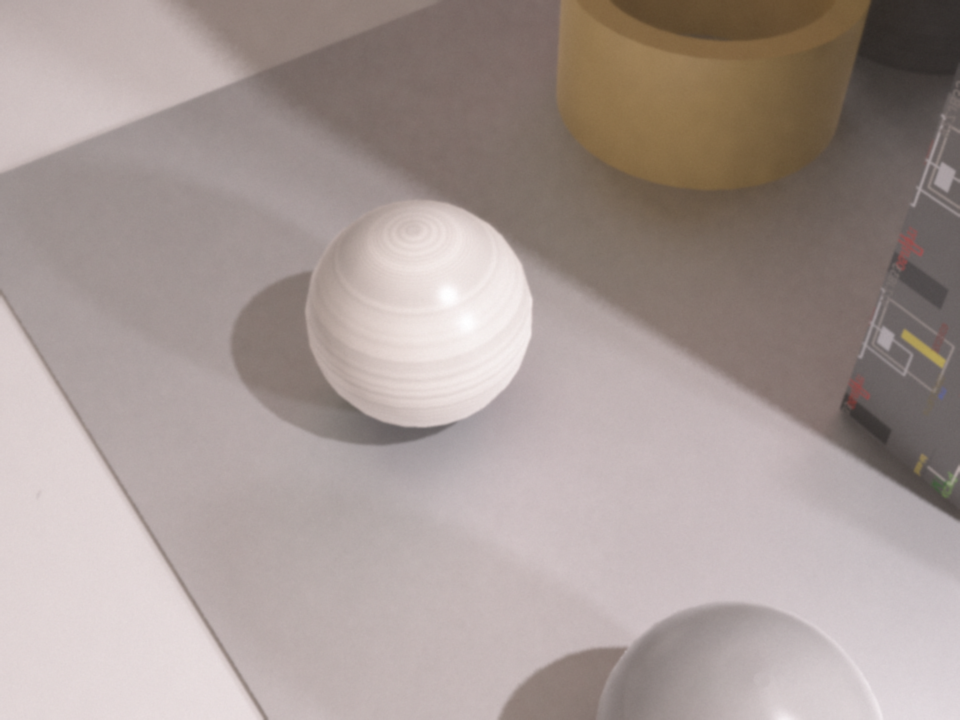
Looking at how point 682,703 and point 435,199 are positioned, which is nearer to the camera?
point 682,703

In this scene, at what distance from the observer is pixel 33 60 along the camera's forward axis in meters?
0.429

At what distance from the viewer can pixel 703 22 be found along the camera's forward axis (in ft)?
1.410

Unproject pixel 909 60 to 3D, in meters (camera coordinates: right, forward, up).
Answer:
(0.147, 0.415, 0.103)

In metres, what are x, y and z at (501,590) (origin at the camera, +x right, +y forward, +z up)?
(0.005, 0.284, -0.054)

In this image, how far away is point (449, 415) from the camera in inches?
11.55

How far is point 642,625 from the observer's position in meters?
0.278

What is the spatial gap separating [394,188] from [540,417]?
101mm

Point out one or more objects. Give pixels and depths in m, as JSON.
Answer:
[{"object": "ball", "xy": [419, 313], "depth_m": 0.276}]

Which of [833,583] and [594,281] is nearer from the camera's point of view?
[833,583]

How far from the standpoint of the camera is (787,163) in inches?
14.87

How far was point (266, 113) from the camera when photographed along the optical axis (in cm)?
40.5

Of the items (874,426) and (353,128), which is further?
(353,128)

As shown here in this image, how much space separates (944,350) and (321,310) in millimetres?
145

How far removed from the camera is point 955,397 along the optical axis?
0.281 meters

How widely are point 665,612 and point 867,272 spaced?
5.19 inches

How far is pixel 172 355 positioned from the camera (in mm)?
334

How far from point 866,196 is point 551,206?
0.322 ft
